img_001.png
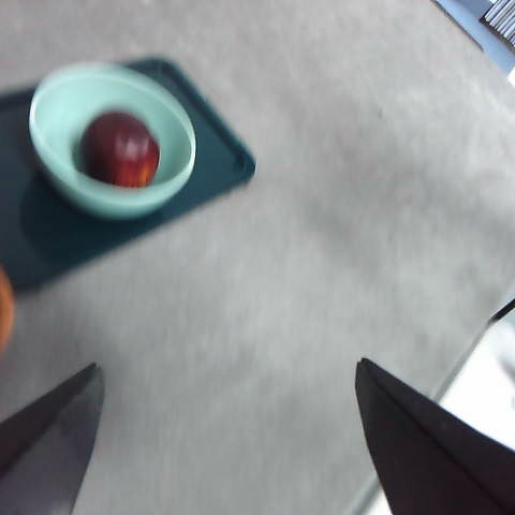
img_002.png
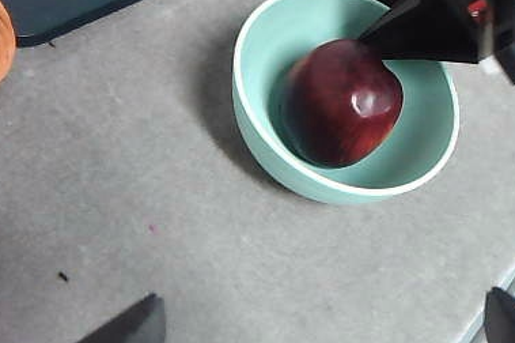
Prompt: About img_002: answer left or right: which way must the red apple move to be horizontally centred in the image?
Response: left

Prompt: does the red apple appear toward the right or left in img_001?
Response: left

